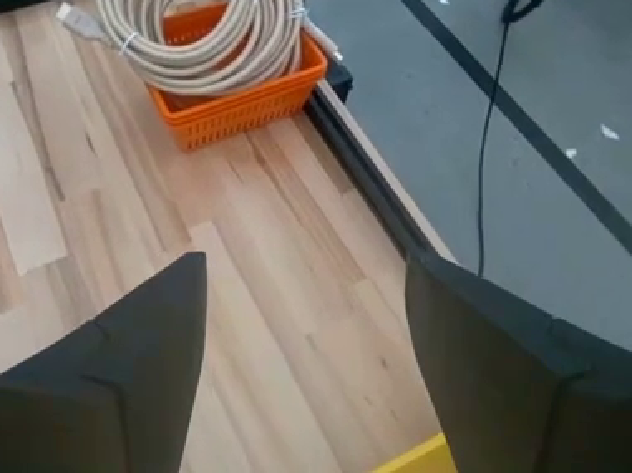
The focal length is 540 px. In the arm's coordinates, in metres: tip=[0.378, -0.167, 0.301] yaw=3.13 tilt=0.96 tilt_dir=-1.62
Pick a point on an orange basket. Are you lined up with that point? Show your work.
Orange basket: at (204, 120)
Spot straight below the gripper: (251, 465)
Offset right in the image ≈ -0.046 m
Offset up in the image ≈ 0.254 m
Image right, in the arm's axes = (cos(yaw), sin(yaw)) = (cos(3.13), sin(3.13)) = (-1.000, 0.012)
Image up, in the arm's axes = (-sin(yaw), cos(yaw)) = (-0.012, -1.000)
Move = offset right × image right + offset up × image up = -0.046 × (-1.000, 0.012) + 0.254 × (-0.012, -1.000) = (0.043, -0.255) m
Goal = tip + move = (0.378, -0.167) + (0.043, -0.255) = (0.421, -0.422) m
Length of the move = √(0.043² + (-0.255)²) = 0.259 m
Lined up (within 0.02 m)? 0.259 ≥ 0.02, so no
